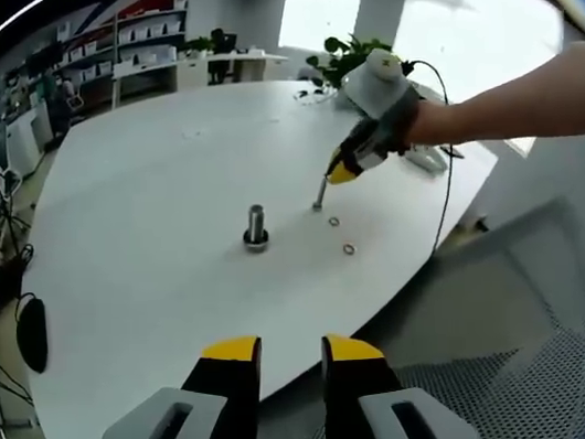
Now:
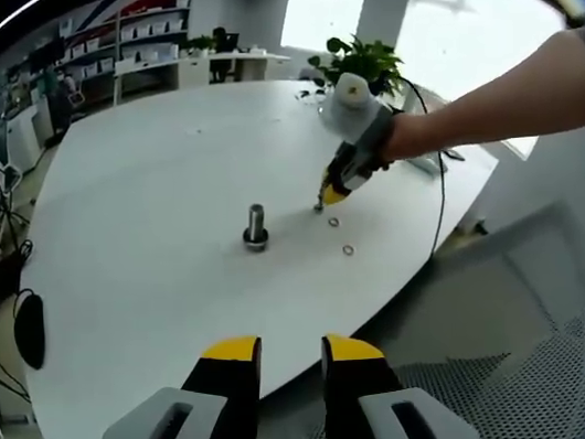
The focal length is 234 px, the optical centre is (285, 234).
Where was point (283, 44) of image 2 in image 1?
[280, 45]
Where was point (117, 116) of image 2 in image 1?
[116, 119]
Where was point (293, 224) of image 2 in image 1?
[293, 224]
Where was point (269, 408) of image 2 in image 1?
[269, 409]
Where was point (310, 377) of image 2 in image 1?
[311, 378]
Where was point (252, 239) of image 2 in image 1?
[252, 241]
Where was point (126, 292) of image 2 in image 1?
[127, 295]
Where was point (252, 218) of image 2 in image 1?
[252, 219]
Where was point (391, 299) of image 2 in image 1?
[392, 298]
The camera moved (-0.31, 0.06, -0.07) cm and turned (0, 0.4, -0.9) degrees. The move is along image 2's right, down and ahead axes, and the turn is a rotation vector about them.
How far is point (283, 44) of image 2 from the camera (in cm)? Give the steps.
Same point in image 1: (280, 45)
Lens distortion: too large to triangulate
Depth ≈ 321.0 cm
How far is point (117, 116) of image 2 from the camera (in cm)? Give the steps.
Same point in image 1: (116, 119)
Lens distortion: too large to triangulate
Depth ≈ 64.7 cm
